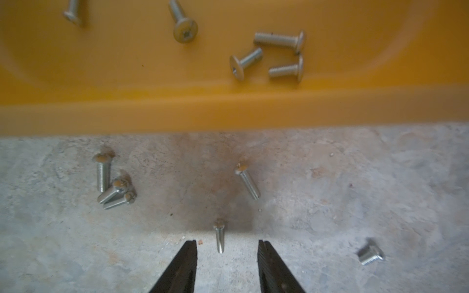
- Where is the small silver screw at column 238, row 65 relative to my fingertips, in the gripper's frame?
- 0.4 centimeters right, then 8.7 centimeters up, then 2.5 centimeters forward
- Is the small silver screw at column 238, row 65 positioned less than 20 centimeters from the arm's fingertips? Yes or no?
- yes
